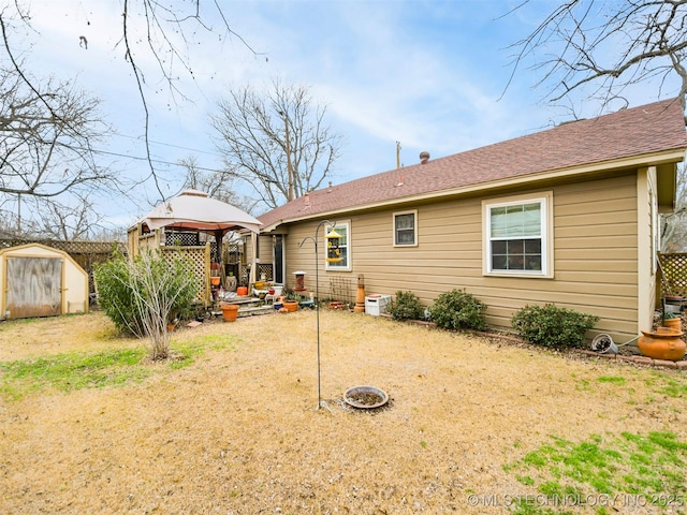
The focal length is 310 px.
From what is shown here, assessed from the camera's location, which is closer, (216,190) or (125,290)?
(125,290)

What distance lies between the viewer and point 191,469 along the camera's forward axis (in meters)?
2.15

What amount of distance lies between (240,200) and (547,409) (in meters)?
21.0

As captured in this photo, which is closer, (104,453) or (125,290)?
(104,453)

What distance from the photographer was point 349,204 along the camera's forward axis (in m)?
8.47

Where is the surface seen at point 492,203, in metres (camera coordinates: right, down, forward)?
(2.77, -1.01, 5.77)

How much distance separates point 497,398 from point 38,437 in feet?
13.6

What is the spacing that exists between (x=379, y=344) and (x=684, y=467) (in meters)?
3.50

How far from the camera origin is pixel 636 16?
2859mm

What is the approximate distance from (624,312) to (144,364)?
679 cm

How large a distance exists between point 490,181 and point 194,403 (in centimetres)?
548

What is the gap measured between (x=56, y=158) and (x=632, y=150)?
40.1 ft

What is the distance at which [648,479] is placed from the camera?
79.0 inches

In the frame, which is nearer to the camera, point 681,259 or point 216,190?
point 681,259

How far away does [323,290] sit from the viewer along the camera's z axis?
9695 millimetres

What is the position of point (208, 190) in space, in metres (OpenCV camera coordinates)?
(-8.53, -4.25, 19.61)

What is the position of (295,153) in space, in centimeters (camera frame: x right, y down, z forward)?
(-294, -637, 1905)

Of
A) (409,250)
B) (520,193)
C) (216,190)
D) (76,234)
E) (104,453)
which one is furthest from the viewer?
(216,190)

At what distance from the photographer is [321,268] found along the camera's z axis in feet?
31.8

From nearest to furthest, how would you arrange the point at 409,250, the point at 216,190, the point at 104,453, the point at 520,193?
the point at 104,453, the point at 520,193, the point at 409,250, the point at 216,190

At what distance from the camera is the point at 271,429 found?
8.68 ft

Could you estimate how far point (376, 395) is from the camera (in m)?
3.29

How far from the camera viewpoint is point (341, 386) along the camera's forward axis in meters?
3.52
